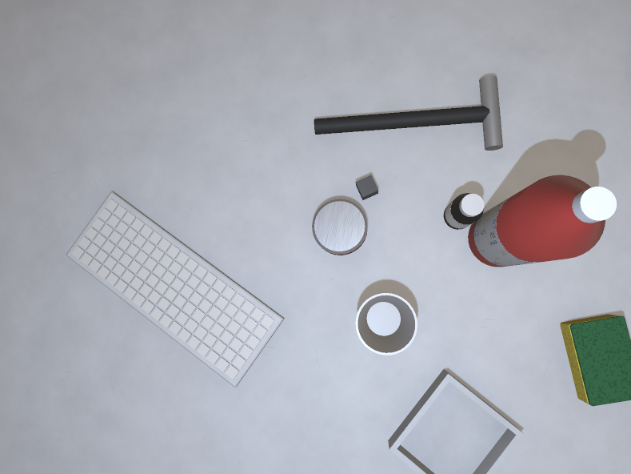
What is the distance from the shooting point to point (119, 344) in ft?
2.479

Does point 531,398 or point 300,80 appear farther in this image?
point 300,80

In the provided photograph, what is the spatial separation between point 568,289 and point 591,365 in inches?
4.41

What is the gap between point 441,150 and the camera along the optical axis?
28.78 inches

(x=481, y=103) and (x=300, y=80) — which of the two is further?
(x=300, y=80)

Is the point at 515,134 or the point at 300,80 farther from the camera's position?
the point at 300,80

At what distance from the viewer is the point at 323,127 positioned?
2.398 ft

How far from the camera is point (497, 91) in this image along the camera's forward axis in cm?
70.8

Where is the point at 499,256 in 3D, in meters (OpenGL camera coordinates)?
(0.240, -0.025, -0.602)

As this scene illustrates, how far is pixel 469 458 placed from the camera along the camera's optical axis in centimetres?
67.8

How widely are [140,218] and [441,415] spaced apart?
1.851 feet

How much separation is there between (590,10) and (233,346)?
771 millimetres

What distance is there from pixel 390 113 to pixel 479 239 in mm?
240

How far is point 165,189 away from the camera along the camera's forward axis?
774 millimetres

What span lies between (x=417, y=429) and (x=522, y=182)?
16.09 inches

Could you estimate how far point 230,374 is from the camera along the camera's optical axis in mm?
714

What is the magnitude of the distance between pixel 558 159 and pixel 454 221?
0.668ft

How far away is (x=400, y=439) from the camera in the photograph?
2.158ft

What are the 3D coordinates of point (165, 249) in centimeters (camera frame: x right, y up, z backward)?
(-24.3, -2.0, -74.6)

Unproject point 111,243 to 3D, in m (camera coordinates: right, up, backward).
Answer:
(-0.334, -0.011, -0.757)

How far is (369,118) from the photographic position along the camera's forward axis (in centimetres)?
72.3
